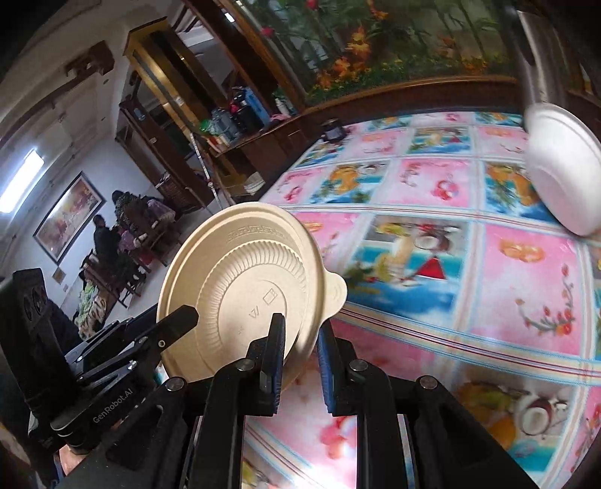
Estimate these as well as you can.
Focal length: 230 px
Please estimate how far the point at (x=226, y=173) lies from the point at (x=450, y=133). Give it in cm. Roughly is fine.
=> 228 centimeters
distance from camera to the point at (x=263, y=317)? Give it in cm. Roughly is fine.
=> 17 centimeters
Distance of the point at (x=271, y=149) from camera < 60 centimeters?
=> no
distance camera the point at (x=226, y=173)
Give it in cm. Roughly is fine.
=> 224 centimeters
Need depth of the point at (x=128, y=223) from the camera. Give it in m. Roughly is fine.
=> 2.50 meters
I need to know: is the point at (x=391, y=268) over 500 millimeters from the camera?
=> no
